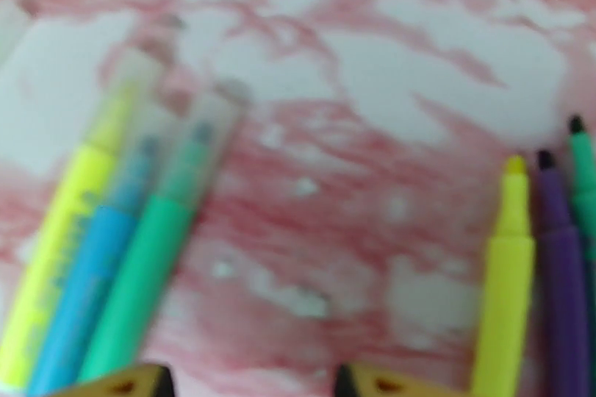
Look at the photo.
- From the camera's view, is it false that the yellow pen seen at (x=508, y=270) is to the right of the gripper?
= no
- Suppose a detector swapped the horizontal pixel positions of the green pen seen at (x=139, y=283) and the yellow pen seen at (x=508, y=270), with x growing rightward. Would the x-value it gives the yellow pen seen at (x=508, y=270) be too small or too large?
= too small
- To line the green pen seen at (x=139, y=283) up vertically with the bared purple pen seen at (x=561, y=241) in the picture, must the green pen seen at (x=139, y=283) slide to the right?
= yes
